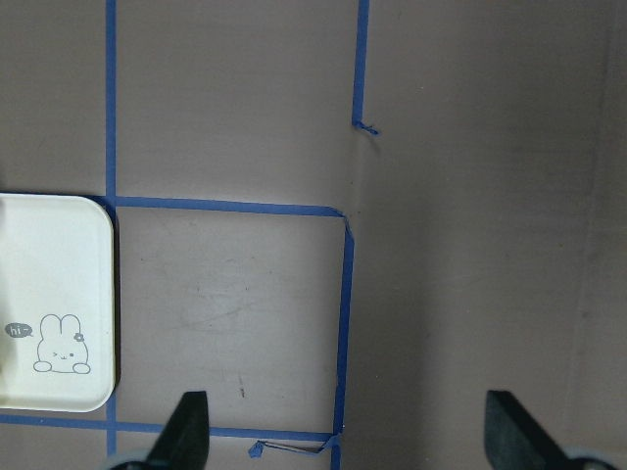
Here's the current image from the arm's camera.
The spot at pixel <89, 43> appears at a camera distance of 436 mm.
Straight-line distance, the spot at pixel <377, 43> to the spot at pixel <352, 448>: 413 mm.
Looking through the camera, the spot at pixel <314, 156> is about 446 mm away.
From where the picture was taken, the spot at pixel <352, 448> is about 483 mm away.
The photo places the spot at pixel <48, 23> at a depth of 434 mm.
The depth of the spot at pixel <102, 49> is 436 mm.
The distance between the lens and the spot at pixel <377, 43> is 433 mm.
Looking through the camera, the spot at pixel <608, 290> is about 461 mm away.
